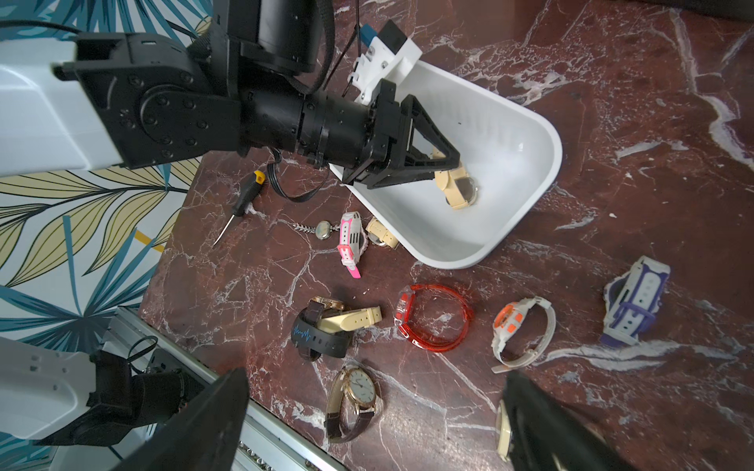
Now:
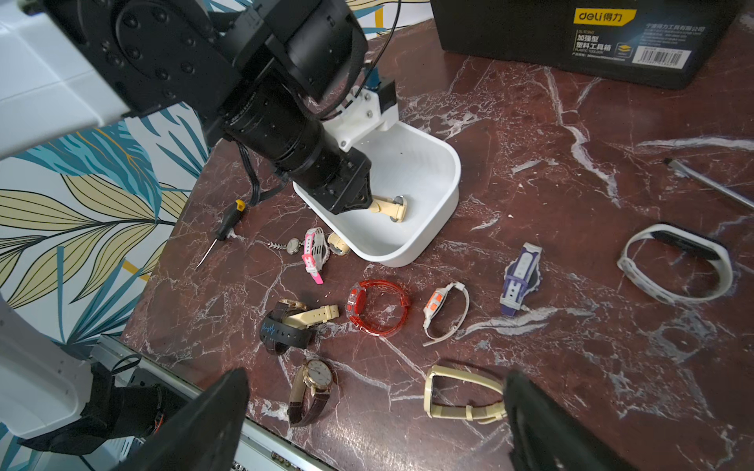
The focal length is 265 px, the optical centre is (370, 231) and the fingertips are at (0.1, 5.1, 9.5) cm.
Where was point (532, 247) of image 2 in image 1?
[655, 265]
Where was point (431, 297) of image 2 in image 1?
[504, 313]
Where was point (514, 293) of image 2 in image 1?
[631, 326]
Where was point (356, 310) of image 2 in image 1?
[406, 318]
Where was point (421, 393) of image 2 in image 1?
[489, 426]
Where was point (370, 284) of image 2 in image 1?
[423, 288]
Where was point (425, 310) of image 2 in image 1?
[498, 329]
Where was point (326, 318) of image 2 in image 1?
[369, 323]
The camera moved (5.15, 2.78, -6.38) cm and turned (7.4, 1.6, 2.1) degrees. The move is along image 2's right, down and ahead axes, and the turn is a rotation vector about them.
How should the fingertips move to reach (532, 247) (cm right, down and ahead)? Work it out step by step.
Same point in image 1: (655, 265)
Lens distortion: small
Corrected for the turn = (655, 265) rotated by (-7.4, -1.6, -2.1) degrees = (647, 289)
Parallax in x = 647 - 532 = 115 px
Pixels from centre = 647 - 370 = 277 px
Depth = (focal length · move right - pixels from centre · move ahead) / parallax = (265 · 5.15 - 277 · (-6.38)) / 115 = (1364.75 - (-1767.26)) / 115 = 3132.01 / 115 = 27.2 cm
Right of the camera ≈ 16.7 cm
Down from the camera ≈ 1.5 cm
Offset = (right, down, depth) - fingertips = (16.7, 1.5, 27.2) - (0.1, 5.1, 9.5) = (16.6, -3.6, 17.7) cm
Between the fingers? no
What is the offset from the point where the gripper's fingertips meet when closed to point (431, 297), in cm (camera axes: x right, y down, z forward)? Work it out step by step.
Same point in image 1: (504, 313)
Lens distortion: small
Corrected for the turn = (504, 313) rotated by (-7.4, -1.6, -2.1) degrees = (505, 346)
Parallax in x = 505 - 431 = 74 px
Pixels from centre = 505 - 370 = 135 px
Depth = (focal length · move right - pixels from centre · move ahead) / parallax = (265 · 5.15 - 135 · (-6.38)) / 74 = (1364.75 - (-861.3)) / 74 = 2226.05 / 74 = 30.1 cm
Right of the camera ≈ 6.9 cm
Down from the camera ≈ 6.9 cm
Offset = (right, down, depth) - fingertips = (6.9, 6.9, 30.1) - (0.1, 5.1, 9.5) = (6.8, 1.8, 20.6) cm
Between the fingers? no
